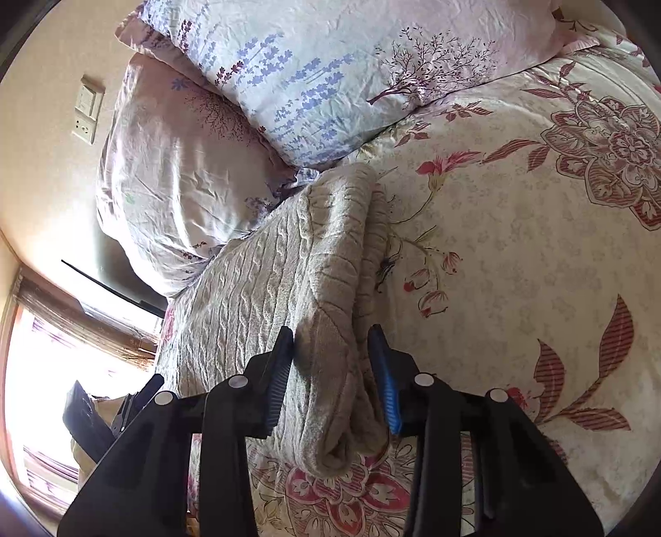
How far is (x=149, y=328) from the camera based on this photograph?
203.5 centimetres

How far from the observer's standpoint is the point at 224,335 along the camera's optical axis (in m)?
0.189

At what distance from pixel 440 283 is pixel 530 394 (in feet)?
0.271

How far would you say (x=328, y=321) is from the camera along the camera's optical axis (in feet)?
0.375

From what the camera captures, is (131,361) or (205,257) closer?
(205,257)

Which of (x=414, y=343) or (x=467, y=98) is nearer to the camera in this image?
(x=414, y=343)

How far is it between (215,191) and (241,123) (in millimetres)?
96

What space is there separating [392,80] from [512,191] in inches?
5.78

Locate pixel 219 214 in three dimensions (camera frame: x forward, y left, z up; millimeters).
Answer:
(320, 150, 74)

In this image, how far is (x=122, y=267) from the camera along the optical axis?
2.544 ft

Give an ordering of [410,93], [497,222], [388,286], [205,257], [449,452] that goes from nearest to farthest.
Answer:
[449,452], [497,222], [388,286], [410,93], [205,257]

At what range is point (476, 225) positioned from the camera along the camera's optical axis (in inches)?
5.31

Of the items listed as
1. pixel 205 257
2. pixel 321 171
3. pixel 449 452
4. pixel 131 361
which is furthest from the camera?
pixel 131 361

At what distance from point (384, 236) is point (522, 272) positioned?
9.9cm

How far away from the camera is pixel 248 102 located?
229 millimetres

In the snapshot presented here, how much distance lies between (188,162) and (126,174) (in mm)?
133

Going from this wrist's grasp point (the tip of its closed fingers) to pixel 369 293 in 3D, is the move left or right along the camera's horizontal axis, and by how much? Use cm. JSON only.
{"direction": "right", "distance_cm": 2.2}

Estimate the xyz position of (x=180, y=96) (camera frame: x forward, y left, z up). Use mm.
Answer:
(221, 185, 212)

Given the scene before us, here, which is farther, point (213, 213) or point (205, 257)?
point (205, 257)

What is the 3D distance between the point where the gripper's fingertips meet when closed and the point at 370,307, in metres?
0.030

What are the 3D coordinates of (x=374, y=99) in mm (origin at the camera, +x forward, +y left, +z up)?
(204, -43, 162)

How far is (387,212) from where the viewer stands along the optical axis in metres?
0.194

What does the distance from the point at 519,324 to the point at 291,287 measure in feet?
0.429

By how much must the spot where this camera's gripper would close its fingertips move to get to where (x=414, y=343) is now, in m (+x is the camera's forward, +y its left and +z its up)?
(0.006, -0.047, -0.006)

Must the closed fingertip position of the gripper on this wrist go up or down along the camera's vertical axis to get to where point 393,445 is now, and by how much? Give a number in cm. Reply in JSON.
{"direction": "down", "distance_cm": 5.9}

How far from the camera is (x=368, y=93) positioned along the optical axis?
0.645ft

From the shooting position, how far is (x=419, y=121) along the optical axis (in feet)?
0.693
